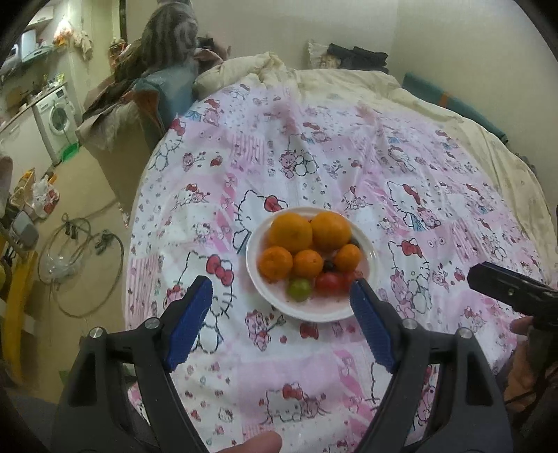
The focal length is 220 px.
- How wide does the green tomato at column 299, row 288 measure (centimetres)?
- about 3.4 cm
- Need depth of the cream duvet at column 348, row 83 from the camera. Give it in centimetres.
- about 103.0 cm
